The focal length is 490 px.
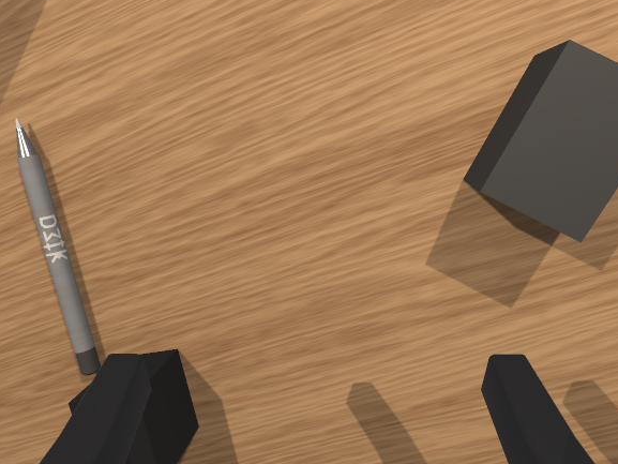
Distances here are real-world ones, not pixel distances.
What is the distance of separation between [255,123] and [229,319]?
0.083 metres

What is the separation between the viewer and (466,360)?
0.196 m

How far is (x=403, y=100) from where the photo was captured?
178mm

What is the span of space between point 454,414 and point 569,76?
0.136 meters

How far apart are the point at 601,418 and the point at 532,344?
0.133ft

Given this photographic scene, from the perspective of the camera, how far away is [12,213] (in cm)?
21.2

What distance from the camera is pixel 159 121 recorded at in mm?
194

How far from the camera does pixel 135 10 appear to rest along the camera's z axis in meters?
0.185

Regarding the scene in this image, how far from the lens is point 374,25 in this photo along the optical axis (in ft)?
0.572

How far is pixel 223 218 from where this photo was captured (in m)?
0.198

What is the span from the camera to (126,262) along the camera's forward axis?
0.685 ft

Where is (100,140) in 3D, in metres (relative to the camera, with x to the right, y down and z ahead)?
(-0.086, -0.037, 0.199)

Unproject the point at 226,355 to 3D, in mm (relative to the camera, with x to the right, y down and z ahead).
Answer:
(-36, 53, 211)

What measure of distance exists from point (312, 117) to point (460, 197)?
0.063 m
